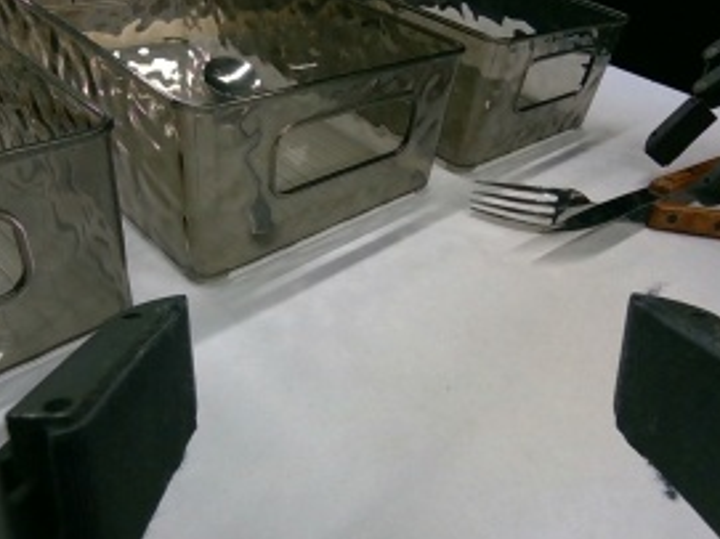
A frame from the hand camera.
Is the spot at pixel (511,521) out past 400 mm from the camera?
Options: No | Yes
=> No
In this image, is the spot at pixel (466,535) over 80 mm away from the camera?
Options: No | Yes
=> Yes
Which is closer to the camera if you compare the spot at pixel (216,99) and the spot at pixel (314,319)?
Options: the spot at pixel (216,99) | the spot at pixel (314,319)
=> the spot at pixel (314,319)
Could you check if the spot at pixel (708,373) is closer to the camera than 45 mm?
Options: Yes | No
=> No
